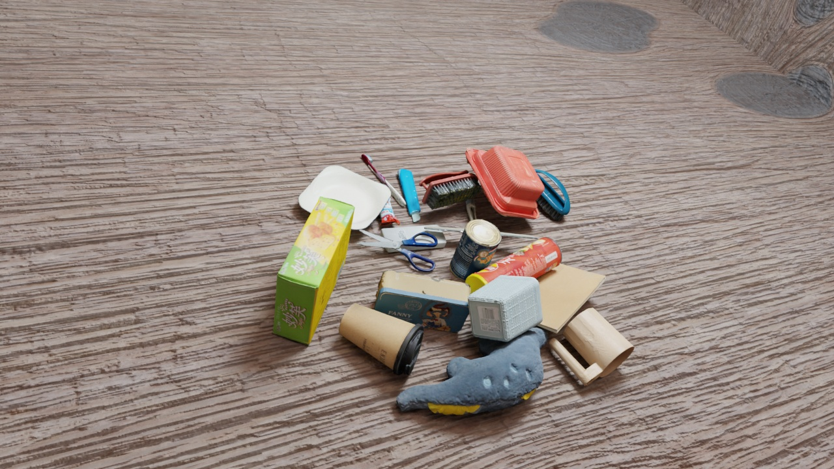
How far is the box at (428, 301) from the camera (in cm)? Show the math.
Edges: (376, 293), (468, 309)
Actual span across the view ≈ 17.0 cm
Span in the image = sqrt((468 - 376)^2 + (309 - 293)^2) = 93 px
Focal length ≈ 600 px
Distance from the camera = focal length * actual span / span in the image = 600 * 17.0 / 93 = 109.7 cm
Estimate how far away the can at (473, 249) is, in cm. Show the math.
Edges: (489, 221), (460, 278)
Actual span across the view ≈ 12.8 cm
Span in the image = sqrt((489 - 460)^2 + (278 - 221)^2) = 64 px
Distance from the camera = focal length * actual span / span in the image = 600 * 12.8 / 64 = 120.0 cm
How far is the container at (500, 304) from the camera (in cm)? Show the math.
Edges: (468, 309), (542, 309)
Actual span across the view ≈ 12.9 cm
Span in the image = 542 - 468 = 74 px
Distance from the camera = focal length * actual span / span in the image = 600 * 12.9 / 74 = 104.6 cm
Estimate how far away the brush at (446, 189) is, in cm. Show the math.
Edges: (421, 200), (480, 186)
Actual span across the view ≈ 13.3 cm
Span in the image = sqrt((480 - 421)^2 + (200 - 186)^2) = 61 px
Distance from the camera = focal length * actual span / span in the image = 600 * 13.3 / 61 = 130.8 cm
